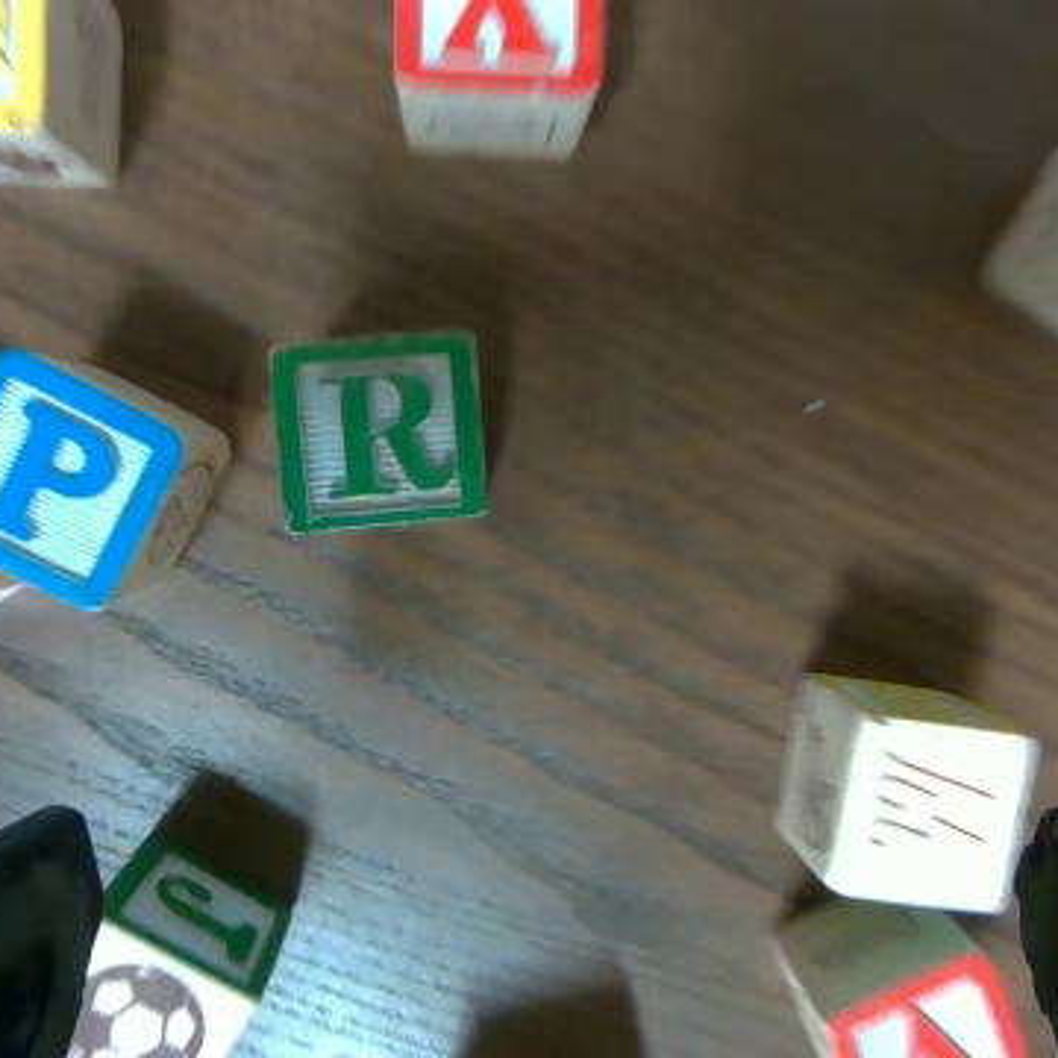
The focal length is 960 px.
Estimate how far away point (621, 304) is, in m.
0.172
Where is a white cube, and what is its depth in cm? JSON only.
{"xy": [906, 792], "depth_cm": 15.2}
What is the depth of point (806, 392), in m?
0.176
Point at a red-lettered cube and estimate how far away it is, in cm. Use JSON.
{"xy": [930, 997], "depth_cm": 15.4}
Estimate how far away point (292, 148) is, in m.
0.165
